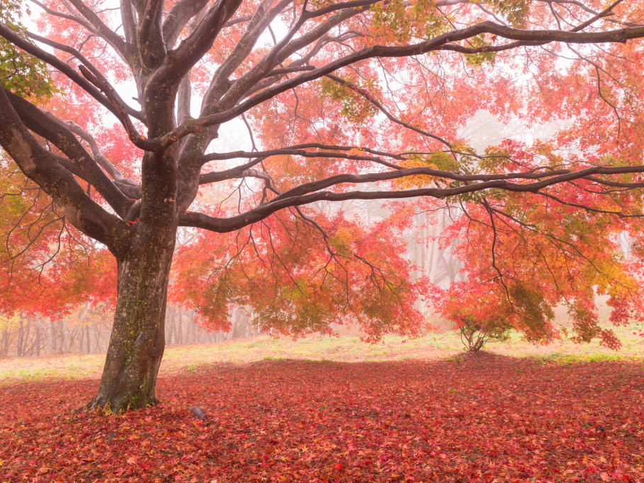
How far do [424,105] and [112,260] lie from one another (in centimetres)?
1086

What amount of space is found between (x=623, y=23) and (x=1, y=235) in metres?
13.0

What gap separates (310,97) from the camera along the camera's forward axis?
1138cm

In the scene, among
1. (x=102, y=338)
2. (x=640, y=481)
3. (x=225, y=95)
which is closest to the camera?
(x=640, y=481)

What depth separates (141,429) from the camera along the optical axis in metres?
4.49

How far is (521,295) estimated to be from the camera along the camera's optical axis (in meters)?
10.9

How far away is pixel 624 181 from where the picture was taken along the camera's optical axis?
305 inches

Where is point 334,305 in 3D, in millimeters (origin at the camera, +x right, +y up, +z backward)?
(391, -2154, -12687)

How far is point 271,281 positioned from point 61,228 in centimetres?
610

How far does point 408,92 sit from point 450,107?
6.08 ft

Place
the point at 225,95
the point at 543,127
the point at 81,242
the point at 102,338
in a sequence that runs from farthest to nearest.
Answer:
1. the point at 543,127
2. the point at 102,338
3. the point at 81,242
4. the point at 225,95

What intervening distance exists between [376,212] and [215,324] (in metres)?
25.3

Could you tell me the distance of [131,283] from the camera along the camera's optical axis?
17.5ft

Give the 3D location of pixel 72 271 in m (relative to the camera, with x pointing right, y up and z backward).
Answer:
(-7.01, -0.84, -10.44)

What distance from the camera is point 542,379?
924 centimetres

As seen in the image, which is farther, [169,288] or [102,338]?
[102,338]

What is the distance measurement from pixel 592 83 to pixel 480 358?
9097 mm

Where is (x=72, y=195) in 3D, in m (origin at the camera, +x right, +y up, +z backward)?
(-3.46, 0.64, -5.16)

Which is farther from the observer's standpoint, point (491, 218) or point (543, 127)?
point (543, 127)

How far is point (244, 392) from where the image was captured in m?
8.19

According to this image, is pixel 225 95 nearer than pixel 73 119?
Yes

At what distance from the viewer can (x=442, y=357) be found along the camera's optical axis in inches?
586

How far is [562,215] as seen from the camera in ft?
29.2
